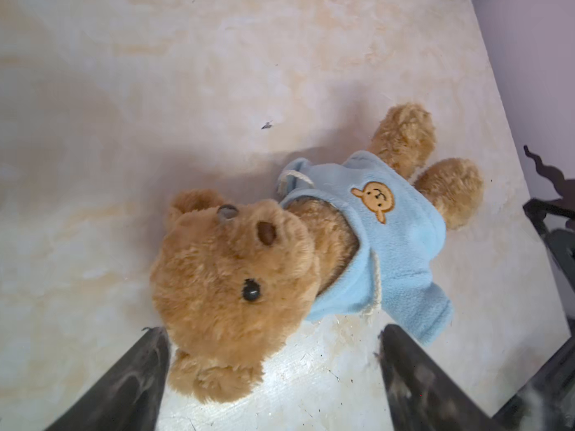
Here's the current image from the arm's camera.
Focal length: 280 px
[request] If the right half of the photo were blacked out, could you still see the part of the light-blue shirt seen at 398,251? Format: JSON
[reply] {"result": "no"}
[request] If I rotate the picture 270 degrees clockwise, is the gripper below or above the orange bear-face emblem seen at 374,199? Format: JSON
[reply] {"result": "below"}
